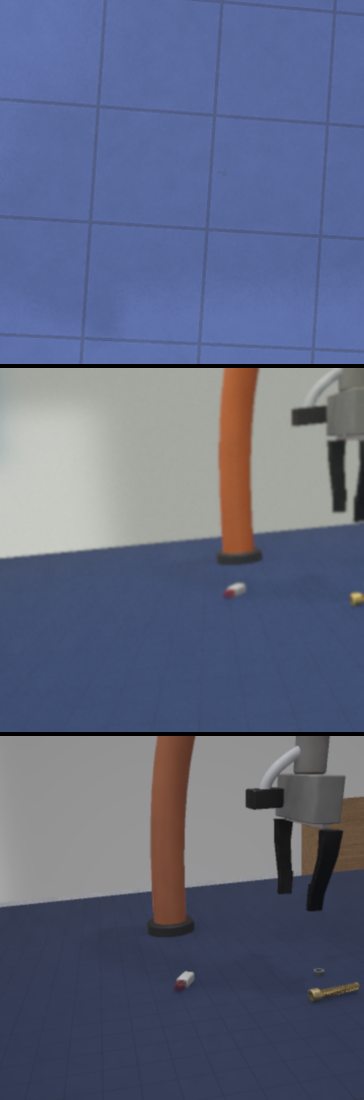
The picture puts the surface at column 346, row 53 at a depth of 22 cm.
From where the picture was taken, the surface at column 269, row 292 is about 22 cm away.
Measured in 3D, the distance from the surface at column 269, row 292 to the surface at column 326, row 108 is 6 cm.
